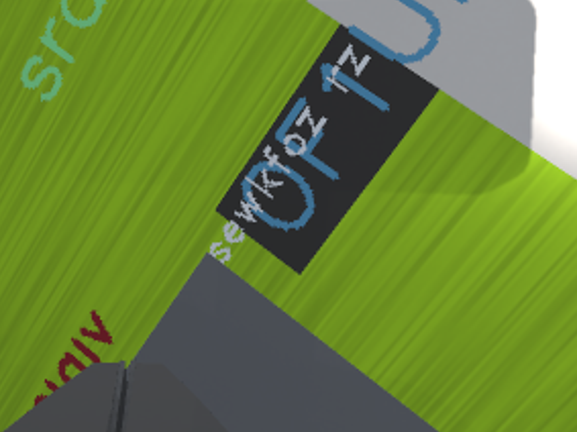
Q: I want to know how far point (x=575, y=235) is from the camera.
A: 10.5 cm
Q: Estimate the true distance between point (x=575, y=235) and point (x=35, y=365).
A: 9.6 cm
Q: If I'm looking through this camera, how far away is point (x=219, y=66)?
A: 11.2 cm
